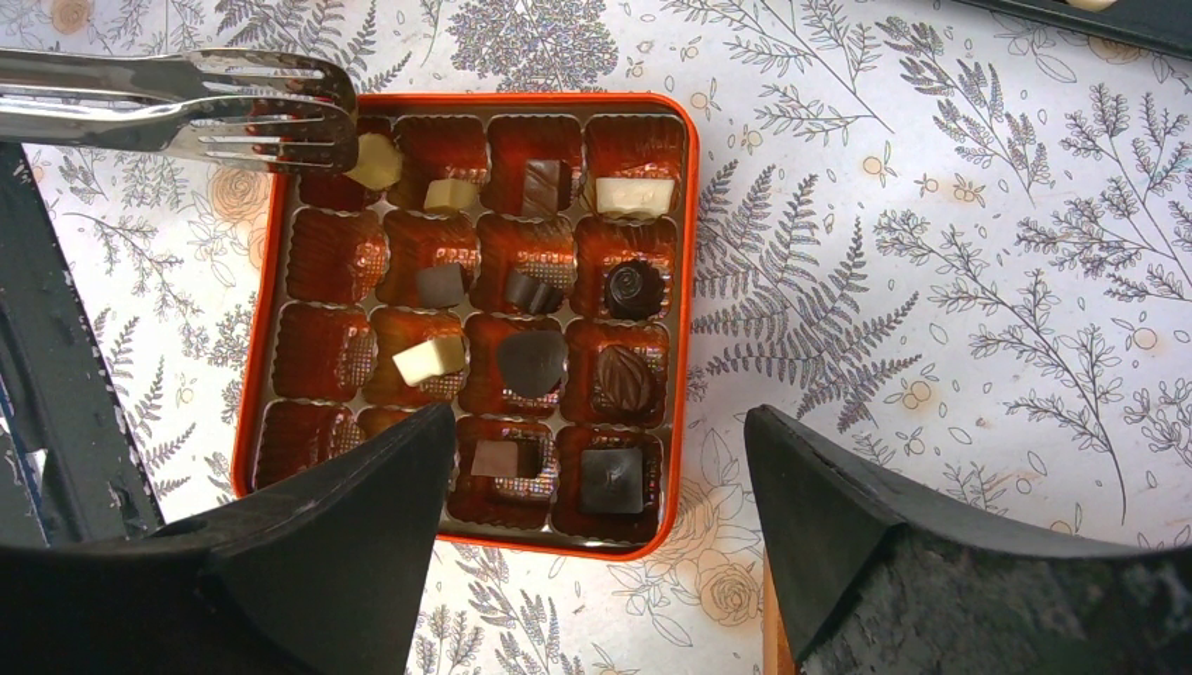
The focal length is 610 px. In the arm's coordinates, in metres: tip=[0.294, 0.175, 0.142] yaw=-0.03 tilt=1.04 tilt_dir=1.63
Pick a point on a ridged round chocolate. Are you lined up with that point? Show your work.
Ridged round chocolate: at (623, 369)
Where the gripper would land if lowered vertically: (638, 427)
Gap right in the image ≈ -0.009 m
Gap up in the image ≈ 0.027 m
Image right, in the arm's axes = (cos(yaw), sin(yaw)) = (cos(-0.03), sin(-0.03)) = (1.000, -0.030)
Image up, in the arm's axes = (-sin(yaw), cos(yaw)) = (0.030, 1.000)
Move = gap right × image right + gap up × image up = -0.009 × (1.000, -0.030) + 0.027 × (0.030, 1.000) = (-0.008, 0.027) m
Target = tip + move = (0.294, 0.175) + (-0.008, 0.027) = (0.286, 0.202) m
Length of the move = √((-0.008)² + 0.027²) = 0.028 m
Lined up (within 0.02 m)? 0.028 ≥ 0.02, so no
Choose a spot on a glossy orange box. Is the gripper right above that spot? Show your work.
Glossy orange box: at (353, 238)
Where the gripper would land if lowered vertically: (638, 427)
Gap right in the image ≈ -0.138 m
Gap up in the image ≈ 0.093 m
Image right, in the arm's axes = (cos(yaw), sin(yaw)) = (cos(-0.03), sin(-0.03)) = (1.000, -0.030)
Image up, in the arm's axes = (-sin(yaw), cos(yaw)) = (0.030, 1.000)
Move = gap right × image right + gap up × image up = -0.138 × (1.000, -0.030) + 0.093 × (0.030, 1.000) = (-0.135, 0.097) m
Target = tip + move = (0.294, 0.175) + (-0.135, 0.097) = (0.159, 0.272) m
Length of the move = √((-0.135)² + 0.097²) = 0.166 m
Lined up (within 0.02 m)? 0.166 ≥ 0.02, so no
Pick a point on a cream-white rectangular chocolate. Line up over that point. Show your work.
Cream-white rectangular chocolate: at (432, 359)
Where the gripper would land if lowered vertically: (638, 427)
Gap right in the image ≈ -0.090 m
Gap up in the image ≈ 0.030 m
Image right, in the arm's axes = (cos(yaw), sin(yaw)) = (cos(-0.03), sin(-0.03)) = (1.000, -0.030)
Image up, in the arm's axes = (-sin(yaw), cos(yaw)) = (0.030, 1.000)
Move = gap right × image right + gap up × image up = -0.090 × (1.000, -0.030) + 0.030 × (0.030, 1.000) = (-0.089, 0.033) m
Target = tip + move = (0.294, 0.175) + (-0.089, 0.033) = (0.205, 0.208) m
Length of the move = √((-0.089)² + 0.033²) = 0.095 m
Lined up before the move (within 0.02 m)? 0.095 ≥ 0.02, so no
